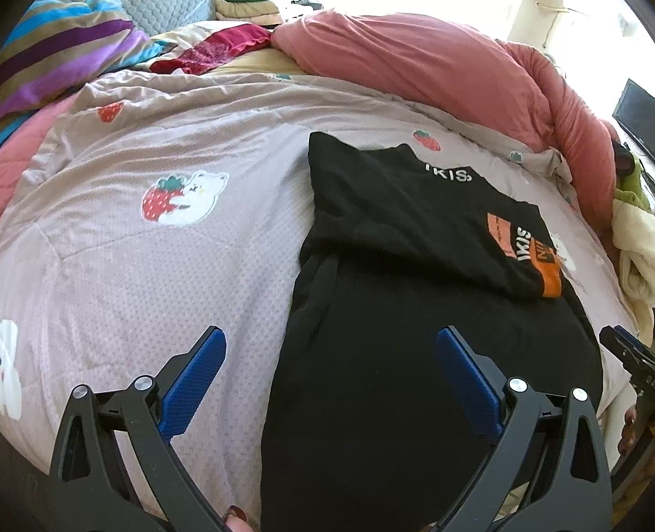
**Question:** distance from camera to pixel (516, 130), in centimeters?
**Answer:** That's 44.6 centimeters.

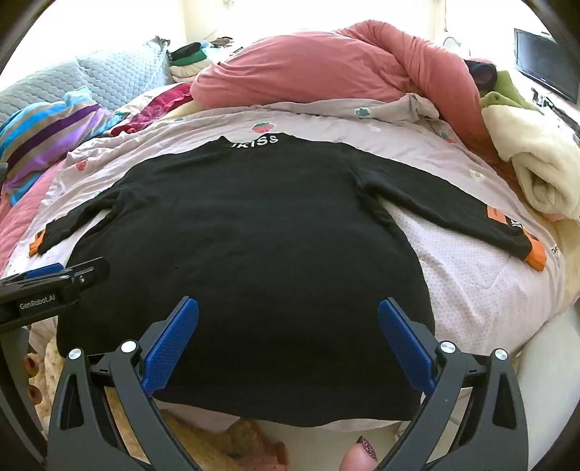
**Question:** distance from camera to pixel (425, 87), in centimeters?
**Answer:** That's 41.7 centimeters.

